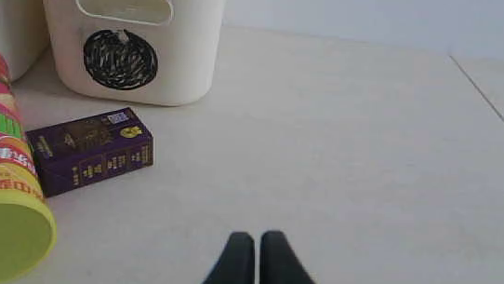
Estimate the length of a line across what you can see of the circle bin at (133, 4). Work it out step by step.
Physical span ≈ 15.7 cm
Edge pixels: (47, 21), (221, 21)
Span in pixels = 221 - 47 = 174 px
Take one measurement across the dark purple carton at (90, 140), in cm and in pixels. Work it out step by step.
Physical span ≈ 5.2 cm
Edge pixels: (84, 118), (101, 179)
Span in pixels = √((101 - 84)² + (179 - 118)²) = 63 px
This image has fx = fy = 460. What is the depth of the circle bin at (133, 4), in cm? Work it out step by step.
Depth = focal length · physical span / span in pixels = 460 · 15.7 / 174 = 41.5 cm
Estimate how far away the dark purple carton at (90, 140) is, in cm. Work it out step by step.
Depth = focal length · physical span / span in pixels = 460 · 5.2 / 63 = 38.0 cm
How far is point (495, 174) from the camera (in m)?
0.47
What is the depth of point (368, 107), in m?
0.54
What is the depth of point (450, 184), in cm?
44.0
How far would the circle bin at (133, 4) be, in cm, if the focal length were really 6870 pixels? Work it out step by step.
Depth = focal length · physical span / span in pixels = 6870 · 15.7 / 174 = 619.9 cm
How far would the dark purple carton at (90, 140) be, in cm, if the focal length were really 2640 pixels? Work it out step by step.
Depth = focal length · physical span / span in pixels = 2640 · 5.2 / 63 = 217.9 cm
